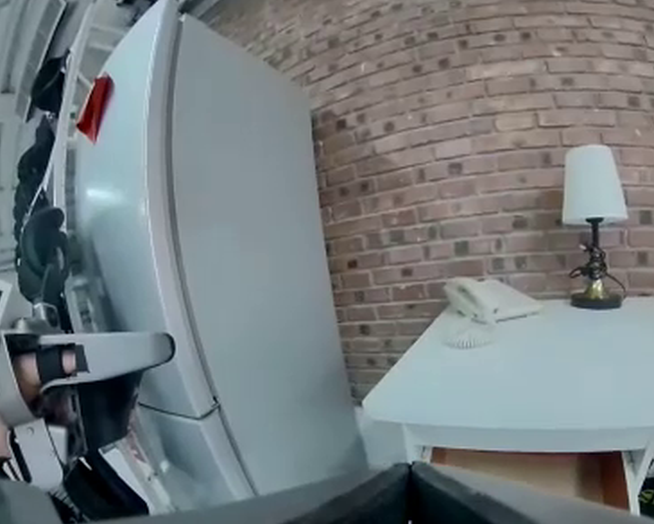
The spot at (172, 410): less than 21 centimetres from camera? no
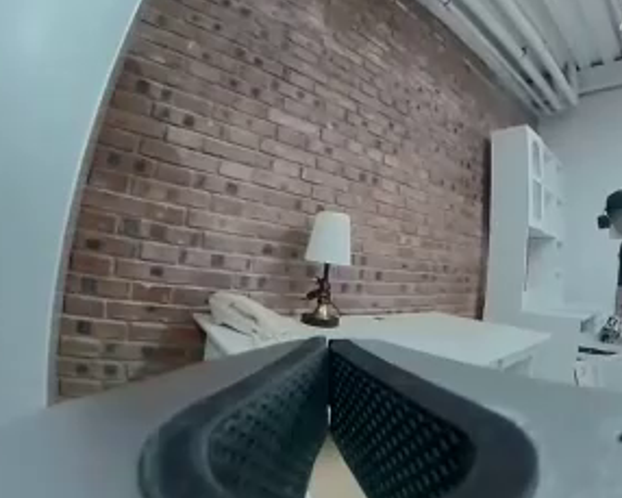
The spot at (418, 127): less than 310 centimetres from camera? yes
